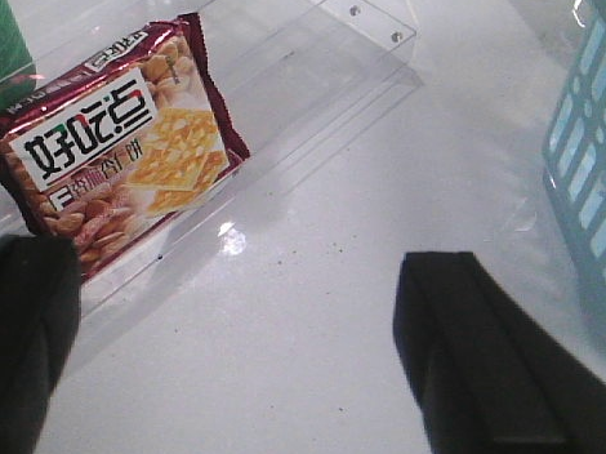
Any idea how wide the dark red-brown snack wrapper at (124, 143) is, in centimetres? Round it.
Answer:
14 cm.
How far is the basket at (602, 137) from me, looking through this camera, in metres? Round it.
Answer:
0.35 m.
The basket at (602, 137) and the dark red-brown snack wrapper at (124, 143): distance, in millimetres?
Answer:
264 mm.
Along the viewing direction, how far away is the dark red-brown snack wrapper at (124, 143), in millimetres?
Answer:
361 mm.
